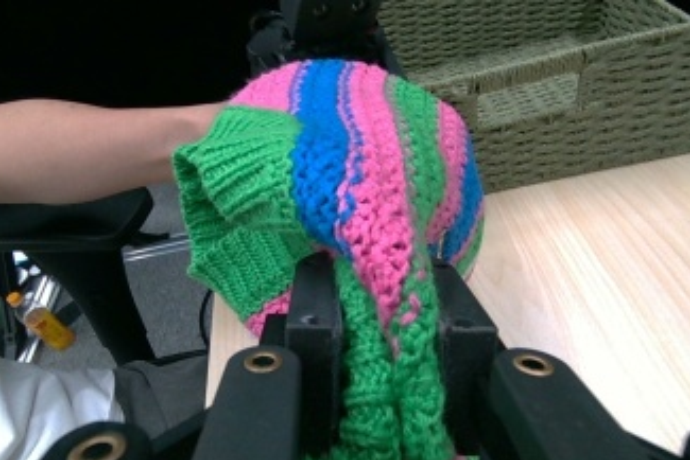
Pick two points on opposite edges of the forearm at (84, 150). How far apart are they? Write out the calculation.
Physical size ≈ 8.2 cm
Edges: (84, 105), (86, 201)
Size in the image = √((86 - 84)² + (201 - 105)²) = 96 px
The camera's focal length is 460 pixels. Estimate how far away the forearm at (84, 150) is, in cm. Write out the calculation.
Distance = focal length × physical size / size in the image = 460 × 8.2 / 96 = 39.3 cm
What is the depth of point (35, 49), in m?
1.042
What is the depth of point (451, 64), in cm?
60.0
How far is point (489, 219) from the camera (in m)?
0.409
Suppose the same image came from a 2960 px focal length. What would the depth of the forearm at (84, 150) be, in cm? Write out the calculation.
Distance = focal length × physical size / size in the image = 2960 × 8.2 / 96 = 252.8 cm
